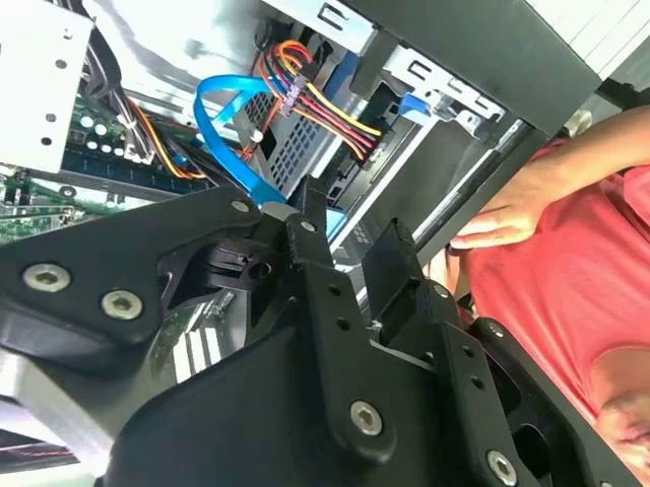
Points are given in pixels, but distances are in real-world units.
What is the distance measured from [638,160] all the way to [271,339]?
688 millimetres

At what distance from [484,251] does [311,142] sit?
0.67 meters

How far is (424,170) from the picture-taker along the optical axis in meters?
0.28

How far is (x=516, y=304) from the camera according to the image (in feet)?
2.44

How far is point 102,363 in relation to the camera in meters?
0.06

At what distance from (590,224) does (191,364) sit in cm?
65.4

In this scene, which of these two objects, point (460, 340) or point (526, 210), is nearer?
point (460, 340)

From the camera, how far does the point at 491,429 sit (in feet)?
0.23

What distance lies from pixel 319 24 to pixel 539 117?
0.13 m

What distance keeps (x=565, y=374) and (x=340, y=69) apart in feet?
2.14

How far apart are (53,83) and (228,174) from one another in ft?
0.52

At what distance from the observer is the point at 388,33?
153 millimetres

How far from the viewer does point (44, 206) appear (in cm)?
32.1

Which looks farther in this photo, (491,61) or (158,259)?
(491,61)

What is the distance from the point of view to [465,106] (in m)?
0.21

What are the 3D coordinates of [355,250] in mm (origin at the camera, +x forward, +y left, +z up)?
(292, -24, -6)

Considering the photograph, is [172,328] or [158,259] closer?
[158,259]

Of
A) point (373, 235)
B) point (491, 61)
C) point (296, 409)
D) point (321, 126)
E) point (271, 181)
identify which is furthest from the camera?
point (373, 235)

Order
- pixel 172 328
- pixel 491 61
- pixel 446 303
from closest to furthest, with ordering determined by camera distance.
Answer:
pixel 446 303, pixel 491 61, pixel 172 328

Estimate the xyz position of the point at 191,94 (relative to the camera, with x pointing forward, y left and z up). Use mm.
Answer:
(316, 104, 116)

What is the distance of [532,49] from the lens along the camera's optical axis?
0.18 metres

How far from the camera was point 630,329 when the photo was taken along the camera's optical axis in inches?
22.67

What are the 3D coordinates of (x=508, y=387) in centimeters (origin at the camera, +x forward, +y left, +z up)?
(10.2, -4.7, -3.7)
